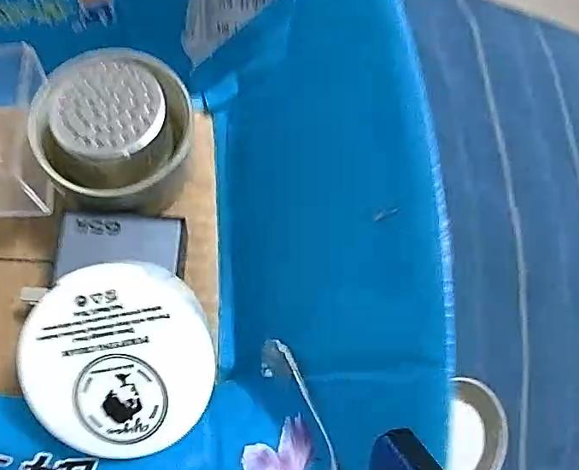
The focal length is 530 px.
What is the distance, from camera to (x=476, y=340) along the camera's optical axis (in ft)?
0.943

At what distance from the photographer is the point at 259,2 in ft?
0.737

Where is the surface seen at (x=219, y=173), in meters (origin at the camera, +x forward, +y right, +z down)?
(0.269, -0.035, -0.032)

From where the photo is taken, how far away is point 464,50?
0.339 metres

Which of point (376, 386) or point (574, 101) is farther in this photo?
point (574, 101)

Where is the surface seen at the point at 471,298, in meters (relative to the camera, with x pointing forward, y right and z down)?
(0.293, 0.107, 0.034)

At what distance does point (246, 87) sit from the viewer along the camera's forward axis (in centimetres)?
25.9

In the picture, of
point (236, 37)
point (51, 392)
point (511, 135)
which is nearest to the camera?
point (51, 392)

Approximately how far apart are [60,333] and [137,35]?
0.474ft

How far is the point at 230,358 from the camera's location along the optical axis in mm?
242

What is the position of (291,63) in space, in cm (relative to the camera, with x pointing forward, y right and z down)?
(22.9, 0.4, -7.6)

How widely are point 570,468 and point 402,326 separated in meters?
0.225

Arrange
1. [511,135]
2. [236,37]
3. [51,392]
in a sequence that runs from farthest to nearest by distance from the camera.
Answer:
[511,135] > [236,37] > [51,392]

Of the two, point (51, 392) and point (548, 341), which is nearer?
point (51, 392)

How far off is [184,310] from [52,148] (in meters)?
0.096

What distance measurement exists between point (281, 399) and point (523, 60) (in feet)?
0.985

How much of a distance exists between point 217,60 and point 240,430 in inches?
6.75

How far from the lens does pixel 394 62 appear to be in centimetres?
17.8

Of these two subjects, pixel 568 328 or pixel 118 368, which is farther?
pixel 568 328

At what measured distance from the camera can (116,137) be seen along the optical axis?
203 millimetres

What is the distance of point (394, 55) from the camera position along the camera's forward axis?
17.8 centimetres

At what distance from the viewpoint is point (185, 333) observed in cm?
17.2

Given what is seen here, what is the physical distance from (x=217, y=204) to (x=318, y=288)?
8.9 centimetres
